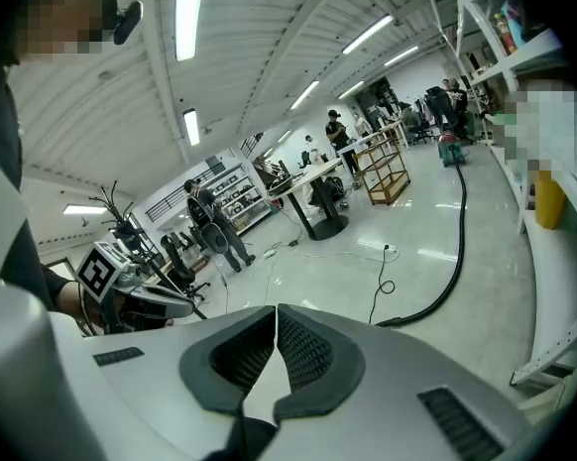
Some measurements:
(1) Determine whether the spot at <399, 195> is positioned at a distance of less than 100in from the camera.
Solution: Yes
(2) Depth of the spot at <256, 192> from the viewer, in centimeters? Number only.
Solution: 473.9
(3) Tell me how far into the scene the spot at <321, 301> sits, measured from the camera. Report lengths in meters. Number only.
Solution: 1.078
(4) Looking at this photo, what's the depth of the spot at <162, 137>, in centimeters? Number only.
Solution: 208.1
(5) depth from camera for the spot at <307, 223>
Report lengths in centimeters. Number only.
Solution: 202.2
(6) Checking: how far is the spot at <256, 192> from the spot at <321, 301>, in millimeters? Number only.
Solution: 4272
